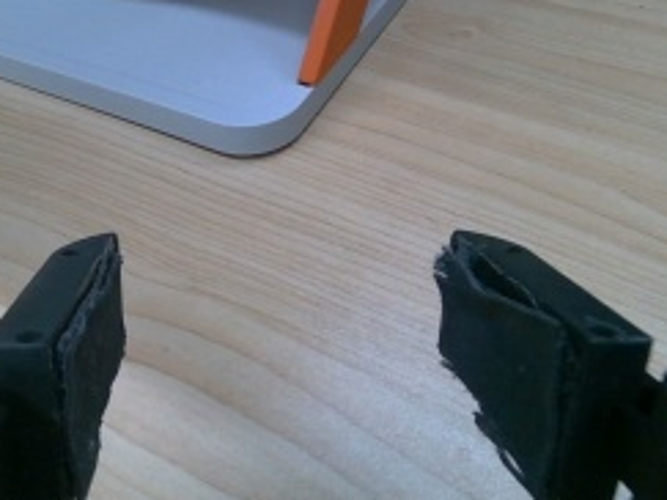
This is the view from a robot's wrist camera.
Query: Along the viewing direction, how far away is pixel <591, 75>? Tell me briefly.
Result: About 23.8 cm from the camera.
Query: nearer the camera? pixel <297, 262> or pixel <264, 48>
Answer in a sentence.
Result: The closer one is pixel <297, 262>.
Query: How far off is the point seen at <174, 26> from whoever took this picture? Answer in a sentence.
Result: That's 23.3 cm.
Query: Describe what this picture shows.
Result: Two dark gripper fingers with frayed padding reach over a light wood-grain surface, with the rounded corner of a flat grey object and part of an orange piece at the top.
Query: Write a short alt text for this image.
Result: An open robot gripper above a wood-grain surface, near a grey object with a rounded corner.
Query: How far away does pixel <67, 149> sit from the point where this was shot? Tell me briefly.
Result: Approximately 20.3 cm.
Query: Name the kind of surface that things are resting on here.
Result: They are on a light brown surface with a wood-grain pattern.
